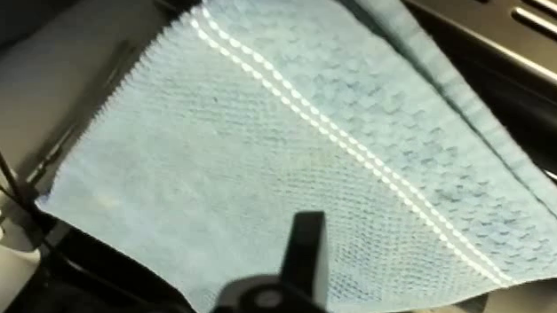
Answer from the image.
**How far from the camera would you say pixel column 67, row 67 is?**
40.1 centimetres

**How far off is the towel at column 310, row 147 from whoever took this picture?**
30.9 centimetres

**the depth at pixel column 446, row 260?**
32.7 centimetres

**How far do you reckon pixel column 226, row 268 is from the towel at column 310, row 147?**
21.6 centimetres

**Which is more close to camera, pixel column 226, row 268 or pixel column 120, row 149?**
pixel column 120, row 149

**In this picture, how far from the camera is pixel column 407, row 250?**
33.5 centimetres

**What's the depth to pixel column 186, row 5?**
29.3 centimetres

